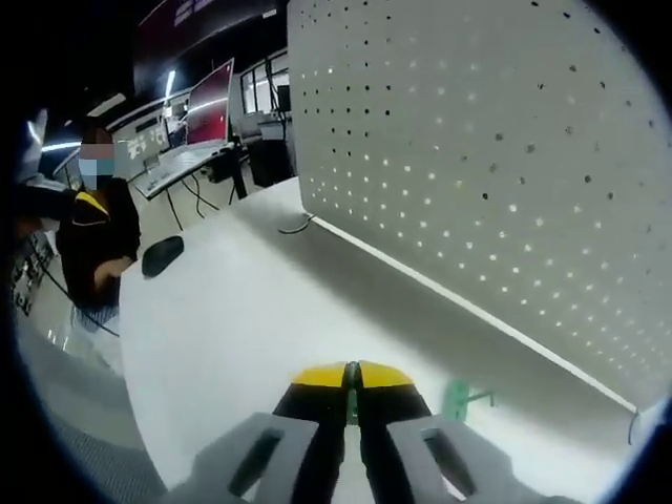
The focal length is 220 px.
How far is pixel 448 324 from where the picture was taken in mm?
211

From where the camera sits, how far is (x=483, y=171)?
0.473 feet

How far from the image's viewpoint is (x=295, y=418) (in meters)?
0.057

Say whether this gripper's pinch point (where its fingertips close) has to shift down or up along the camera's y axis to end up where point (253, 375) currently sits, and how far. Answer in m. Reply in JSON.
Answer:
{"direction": "down", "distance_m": 0.054}

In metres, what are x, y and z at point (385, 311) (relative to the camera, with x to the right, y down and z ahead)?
(0.038, 0.057, 0.229)

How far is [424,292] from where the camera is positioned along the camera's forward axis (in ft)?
0.806

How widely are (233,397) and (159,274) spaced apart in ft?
0.874

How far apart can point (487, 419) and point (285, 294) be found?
0.251 meters

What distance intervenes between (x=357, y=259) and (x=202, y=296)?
0.215 meters

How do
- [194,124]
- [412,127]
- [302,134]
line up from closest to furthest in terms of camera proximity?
[412,127], [302,134], [194,124]

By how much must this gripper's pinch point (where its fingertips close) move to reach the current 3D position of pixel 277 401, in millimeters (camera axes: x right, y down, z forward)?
(-73, 68, 27)

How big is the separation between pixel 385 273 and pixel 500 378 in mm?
183

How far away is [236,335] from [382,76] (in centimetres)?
29.6

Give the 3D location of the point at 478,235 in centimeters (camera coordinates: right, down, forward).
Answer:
(11.6, -2.0, 17.6)

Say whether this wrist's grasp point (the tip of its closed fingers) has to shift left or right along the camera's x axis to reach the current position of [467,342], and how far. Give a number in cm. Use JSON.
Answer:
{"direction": "right", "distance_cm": 10.9}

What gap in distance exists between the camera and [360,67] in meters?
0.159

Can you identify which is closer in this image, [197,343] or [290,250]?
[197,343]

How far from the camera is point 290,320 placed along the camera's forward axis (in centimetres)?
22.1

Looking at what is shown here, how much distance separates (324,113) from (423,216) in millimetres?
167

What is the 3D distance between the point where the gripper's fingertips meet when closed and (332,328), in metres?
0.094

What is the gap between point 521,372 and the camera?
15.5cm

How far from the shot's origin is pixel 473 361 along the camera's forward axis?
17.6 cm

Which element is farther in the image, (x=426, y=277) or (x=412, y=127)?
(x=426, y=277)

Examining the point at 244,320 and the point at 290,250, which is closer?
the point at 244,320

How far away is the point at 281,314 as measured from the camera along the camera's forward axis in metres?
0.227

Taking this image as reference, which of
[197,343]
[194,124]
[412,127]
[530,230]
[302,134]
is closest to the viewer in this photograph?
[530,230]

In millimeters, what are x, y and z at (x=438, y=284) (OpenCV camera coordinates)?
(102, 30, 242)
